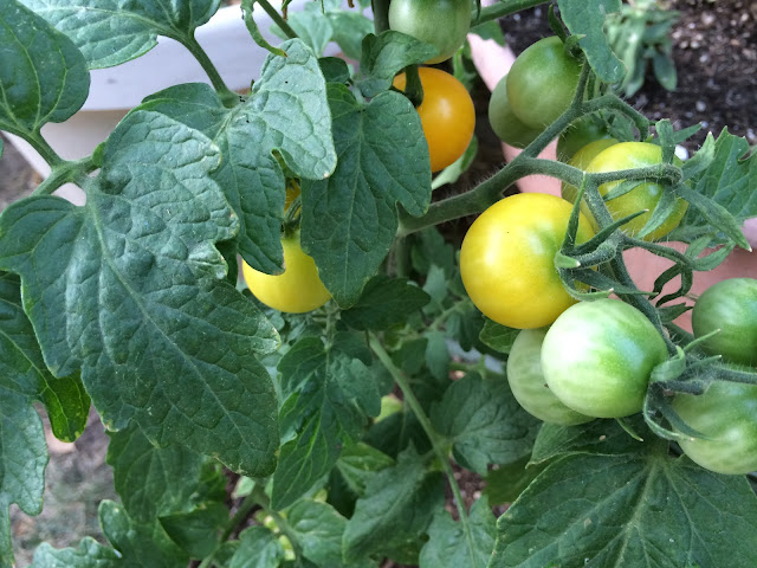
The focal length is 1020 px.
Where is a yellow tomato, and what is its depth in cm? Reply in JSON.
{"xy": [444, 116], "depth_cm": 29.0}
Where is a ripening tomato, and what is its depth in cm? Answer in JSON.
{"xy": [519, 259], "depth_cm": 24.7}
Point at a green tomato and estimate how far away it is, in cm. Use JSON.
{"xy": [601, 357], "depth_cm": 22.1}
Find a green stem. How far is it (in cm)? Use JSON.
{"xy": [427, 428], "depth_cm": 36.4}
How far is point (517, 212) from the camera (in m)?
0.253
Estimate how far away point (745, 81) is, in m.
0.508
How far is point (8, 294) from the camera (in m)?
0.241
